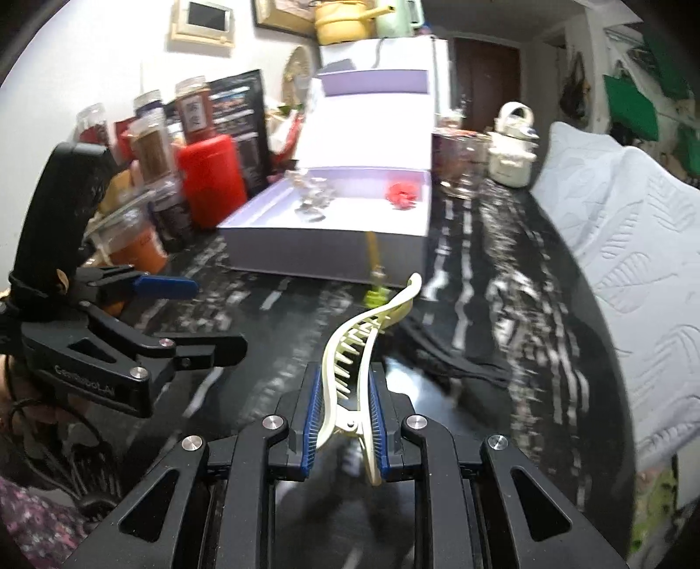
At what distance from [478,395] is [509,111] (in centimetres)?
54.4

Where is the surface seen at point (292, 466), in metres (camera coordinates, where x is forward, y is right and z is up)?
(0.063, -0.014, -0.046)

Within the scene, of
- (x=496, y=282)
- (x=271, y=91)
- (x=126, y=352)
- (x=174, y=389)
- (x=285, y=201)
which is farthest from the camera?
(x=271, y=91)

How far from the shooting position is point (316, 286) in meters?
0.270

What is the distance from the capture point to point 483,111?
259.3 cm

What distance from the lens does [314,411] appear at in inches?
3.42

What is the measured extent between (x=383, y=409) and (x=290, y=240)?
0.686 feet

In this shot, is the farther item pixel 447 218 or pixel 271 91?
pixel 271 91

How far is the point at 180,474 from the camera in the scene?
0.050 m

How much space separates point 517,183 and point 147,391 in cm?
65.9

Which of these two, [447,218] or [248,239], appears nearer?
[248,239]

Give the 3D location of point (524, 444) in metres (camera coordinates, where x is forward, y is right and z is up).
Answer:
(0.129, 0.119, -0.096)

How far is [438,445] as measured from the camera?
0.212 ft

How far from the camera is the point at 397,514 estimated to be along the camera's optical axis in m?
0.113

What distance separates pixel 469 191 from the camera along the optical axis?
0.419 meters

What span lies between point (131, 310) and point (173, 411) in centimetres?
19.0

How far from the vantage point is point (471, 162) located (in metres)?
0.388
